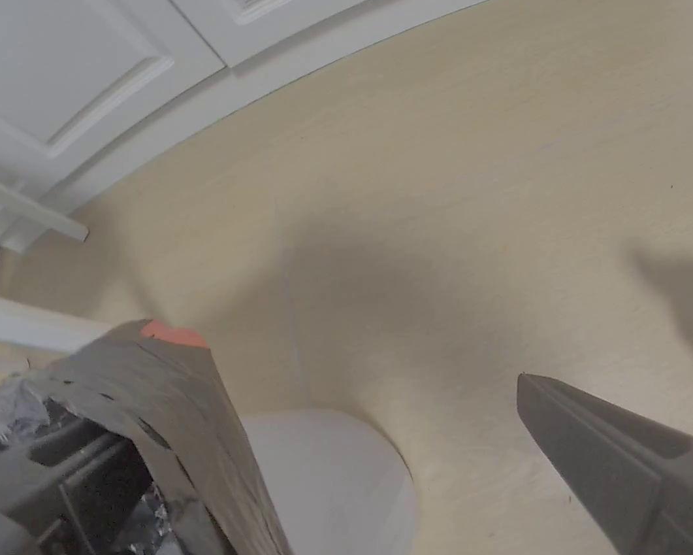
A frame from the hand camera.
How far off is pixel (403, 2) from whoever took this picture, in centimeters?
35.2 centimeters
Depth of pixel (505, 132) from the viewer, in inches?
12.9 inches
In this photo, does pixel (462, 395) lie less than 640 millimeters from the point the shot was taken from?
yes
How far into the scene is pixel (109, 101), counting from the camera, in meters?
0.383 meters
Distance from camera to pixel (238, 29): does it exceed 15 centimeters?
yes
